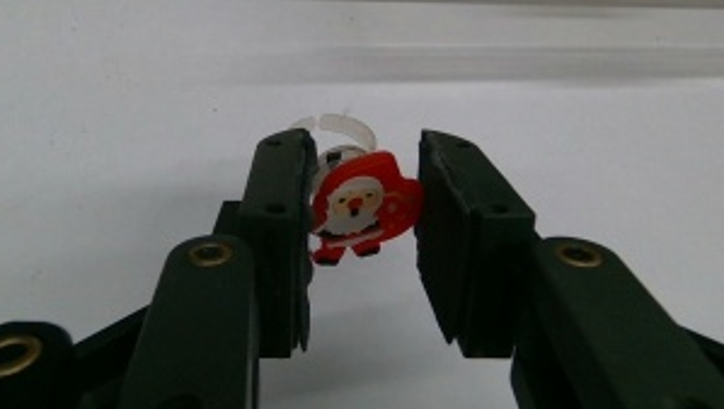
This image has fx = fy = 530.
depth from camera for the surface at (516, 187)
Give it in m. Answer in a sentence. The surface at (516, 187) is at a depth of 0.17 m.
Now determine: the surface at (127, 85) or the small red Santa charm at (359, 206), which is farther from the camera? Answer in a sentence. Between the surface at (127, 85) and the small red Santa charm at (359, 206), the more distant from the lens is the surface at (127, 85).
Which is farther from the spot the photo was taken from, the surface at (25, 202) or the surface at (260, 250)? Answer in a sentence. For the surface at (25, 202) versus the surface at (260, 250), the deeper object is the surface at (25, 202).
how far is it the surface at (260, 250) to the small red Santa charm at (359, 206)
Give it in m. Answer in a sentence. Taking depth into account, the surface at (260, 250) and the small red Santa charm at (359, 206) are 0.03 m apart.
distance from camera to the surface at (245, 83)? Give it in m. Answer in a sentence. From the lens, the surface at (245, 83) is about 0.17 m away.
Does the surface at (403, 27) lie beyond 0.13 m of the camera? yep
Say the depth of the surface at (177, 303). Give it in m. Answer in a sentence. From the lens, the surface at (177, 303) is about 0.06 m away.
